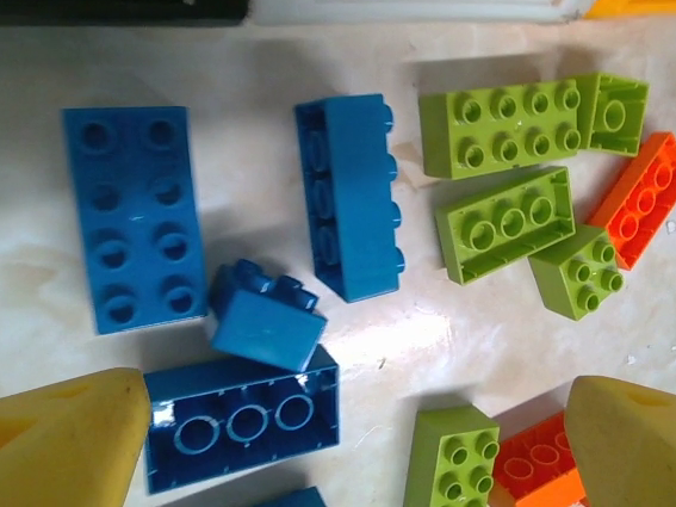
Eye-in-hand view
Q: Turn the image upside down: which of the small blue brick at pixel [265, 316] or the green bricks would now appear lower?
(A) the small blue brick
(B) the green bricks
A: B
Q: Is it accurate to tell a viewer of this photo that the green bricks sits on the left side of the larger blue brick at pixel [241, 418]?
(A) yes
(B) no
A: B
Q: Hauling the orange brick at pixel [640, 197] over to the small blue brick at pixel [265, 316], which side of the orange brick at pixel [640, 197] is the trailing side, left or right?
(A) right
(B) left
A: A
Q: Moving sideways at a steady speed, the orange brick at pixel [640, 197] would exit the picture slowest by heading which way, left or right?
(A) right
(B) left
A: B
Q: Suppose the picture is shown in a mirror. Does the green bricks then appear on the left?
(A) yes
(B) no
A: A
Q: A rangefinder aimed at the orange brick at pixel [640, 197] accidentally measured the small blue brick at pixel [265, 316] instead. Is the resulting reading for the orange brick at pixel [640, 197] too high or too low?
(A) too high
(B) too low
A: B
